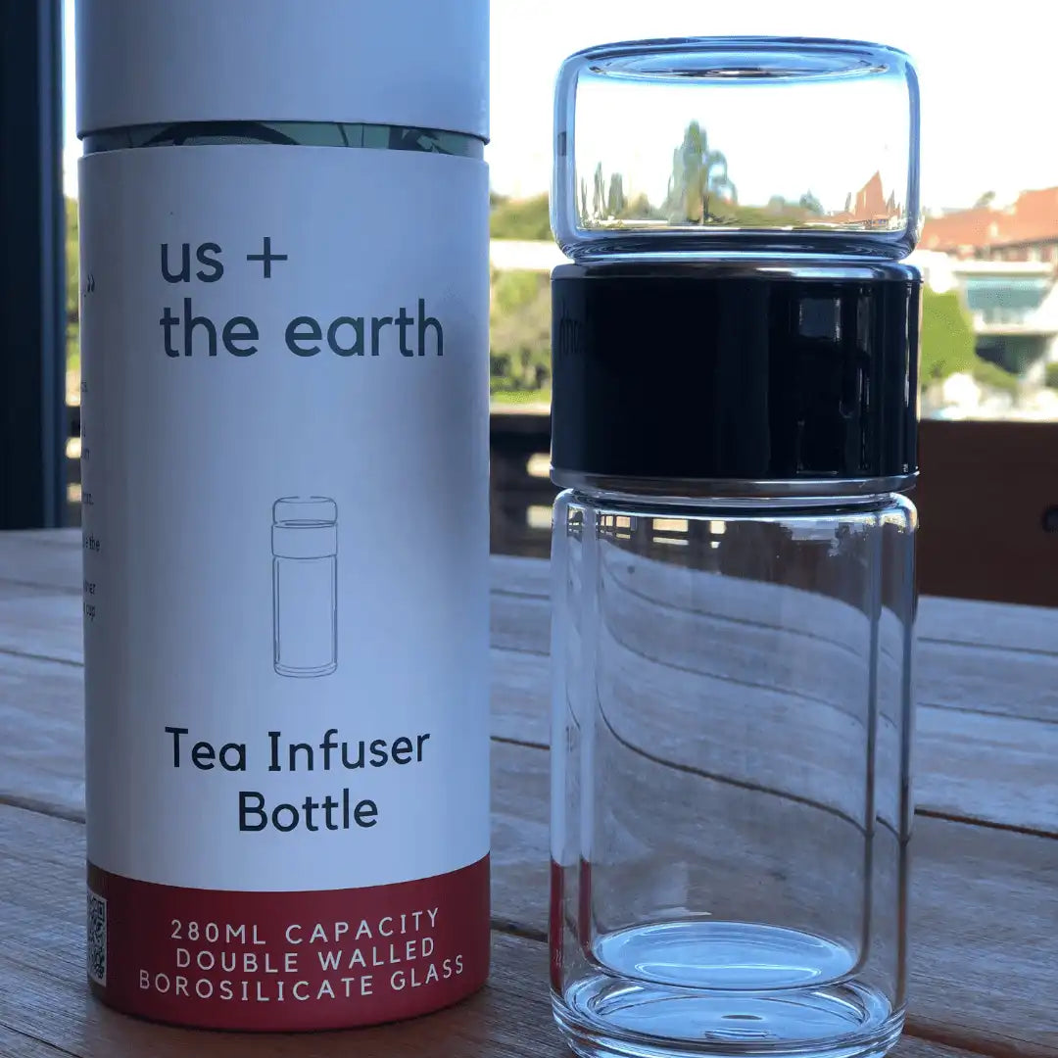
Query: Give me the depth of the red label band.
Result: 47.1 centimetres
Query: What's the camera's distance to the spot at (450, 270)?
Result: 48.0 centimetres
Query: how far away is the spot at (756, 473) from the red label band located at (288, 951)
Result: 12.4 centimetres
Query: If I'm looking through this camera, how far away is the black bottle lid?
Result: 44.5 centimetres
Query: Give me the depth of the qr code.
Result: 49.1 centimetres
Query: How far into the scene is the spot at (475, 311), counting from the camera?
Result: 49.0 centimetres
